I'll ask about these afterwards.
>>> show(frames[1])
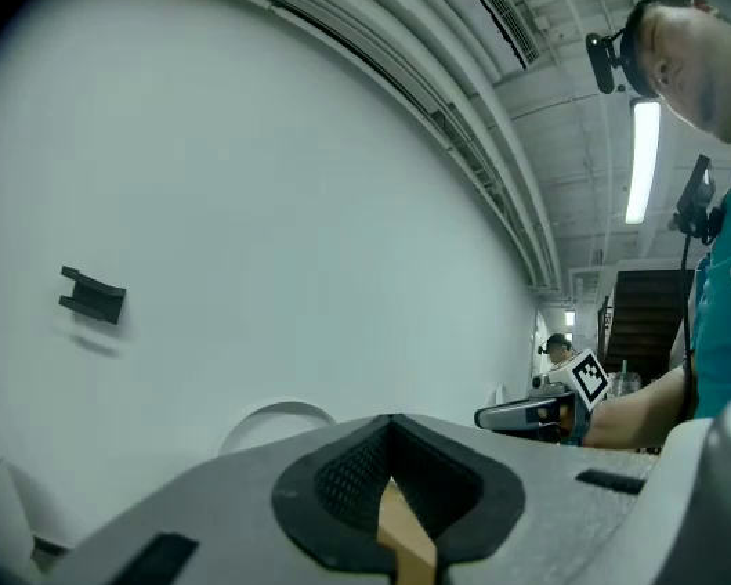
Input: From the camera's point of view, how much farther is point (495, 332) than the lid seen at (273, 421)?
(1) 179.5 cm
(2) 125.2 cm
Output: 2
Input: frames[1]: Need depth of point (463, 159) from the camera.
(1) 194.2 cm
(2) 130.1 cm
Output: 2
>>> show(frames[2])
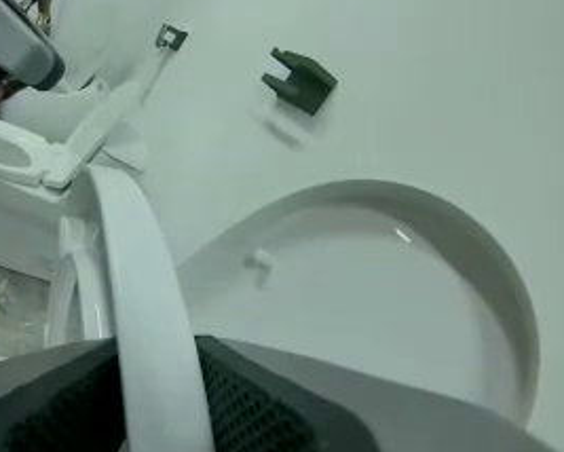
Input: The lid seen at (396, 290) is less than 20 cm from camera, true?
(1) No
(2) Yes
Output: 1
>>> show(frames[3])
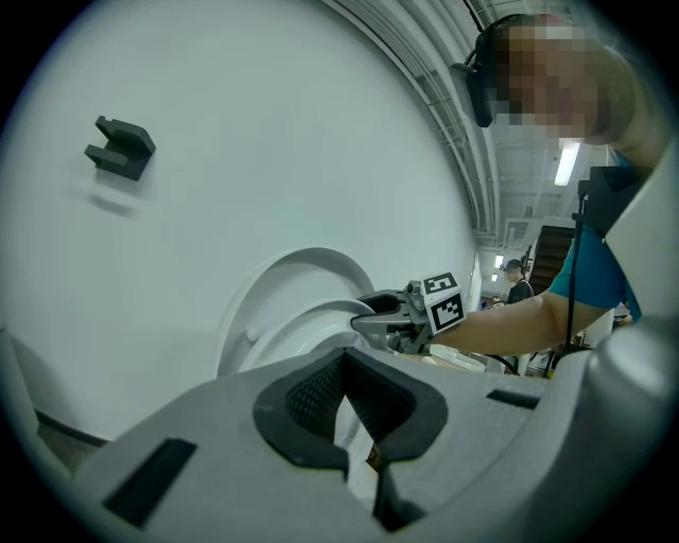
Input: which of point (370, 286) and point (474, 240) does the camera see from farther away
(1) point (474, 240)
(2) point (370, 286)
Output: 1
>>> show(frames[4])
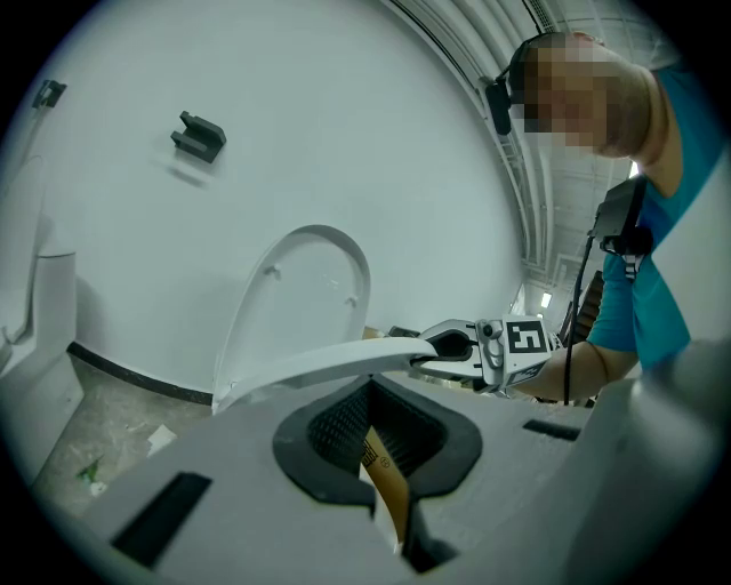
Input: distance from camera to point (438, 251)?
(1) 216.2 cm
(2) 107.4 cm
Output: 2
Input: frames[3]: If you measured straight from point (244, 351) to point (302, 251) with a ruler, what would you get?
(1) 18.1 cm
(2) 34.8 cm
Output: 1
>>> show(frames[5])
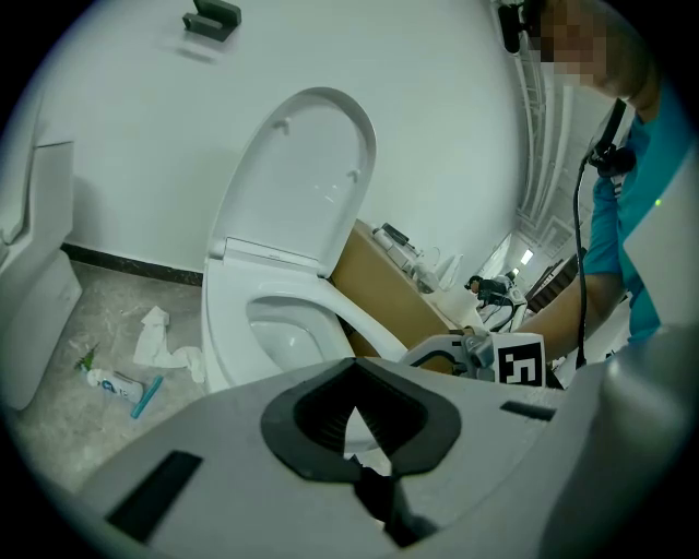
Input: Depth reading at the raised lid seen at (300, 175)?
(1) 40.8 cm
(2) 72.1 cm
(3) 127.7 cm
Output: 1
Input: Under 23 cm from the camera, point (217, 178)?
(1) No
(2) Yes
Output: 1
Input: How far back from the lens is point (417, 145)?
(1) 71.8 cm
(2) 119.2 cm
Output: 1
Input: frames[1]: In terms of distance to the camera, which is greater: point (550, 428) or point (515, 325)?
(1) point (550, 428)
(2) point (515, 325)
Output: 2
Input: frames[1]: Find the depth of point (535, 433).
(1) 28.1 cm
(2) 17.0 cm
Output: 2
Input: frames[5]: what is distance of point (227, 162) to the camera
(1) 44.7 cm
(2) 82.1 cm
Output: 1
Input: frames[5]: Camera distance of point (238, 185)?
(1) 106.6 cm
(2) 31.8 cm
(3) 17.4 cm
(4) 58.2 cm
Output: 2
